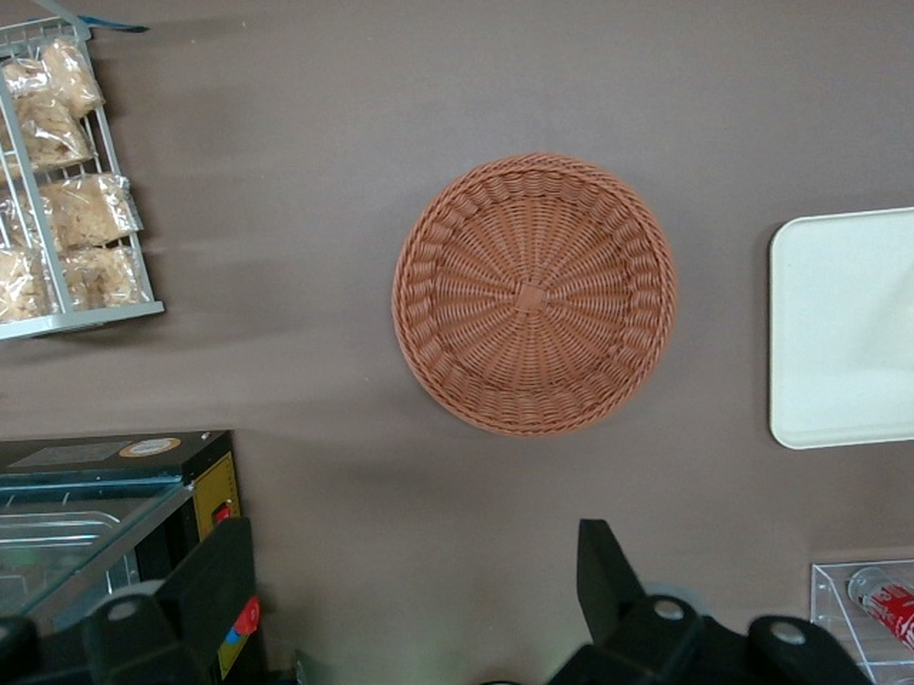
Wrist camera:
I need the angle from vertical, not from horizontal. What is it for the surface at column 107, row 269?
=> About 82°.
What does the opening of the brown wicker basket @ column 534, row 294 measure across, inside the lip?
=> About 26.7 centimetres.
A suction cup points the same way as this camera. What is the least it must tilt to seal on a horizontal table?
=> About 9°.
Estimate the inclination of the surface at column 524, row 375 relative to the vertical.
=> About 89°.
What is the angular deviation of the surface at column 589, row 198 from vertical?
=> About 33°.
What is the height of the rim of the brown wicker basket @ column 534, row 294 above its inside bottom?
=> About 4.6 centimetres.
